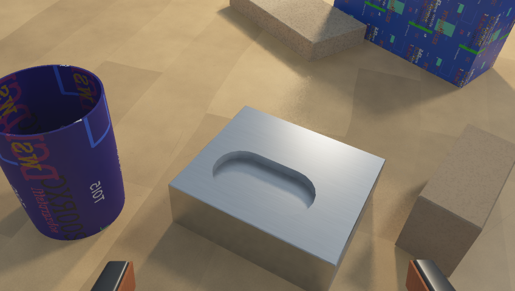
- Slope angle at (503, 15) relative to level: 90 deg
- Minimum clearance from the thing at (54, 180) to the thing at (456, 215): 163 mm
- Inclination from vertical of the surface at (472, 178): 90 deg
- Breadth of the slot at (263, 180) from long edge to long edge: 34 mm
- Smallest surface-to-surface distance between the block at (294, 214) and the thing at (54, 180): 31 mm
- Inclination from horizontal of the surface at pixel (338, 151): 0 deg
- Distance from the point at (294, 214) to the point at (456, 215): 81 mm
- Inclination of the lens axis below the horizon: 43 deg
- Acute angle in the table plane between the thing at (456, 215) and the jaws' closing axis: 51 deg
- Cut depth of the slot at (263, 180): 6 mm
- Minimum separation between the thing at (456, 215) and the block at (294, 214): 23 mm
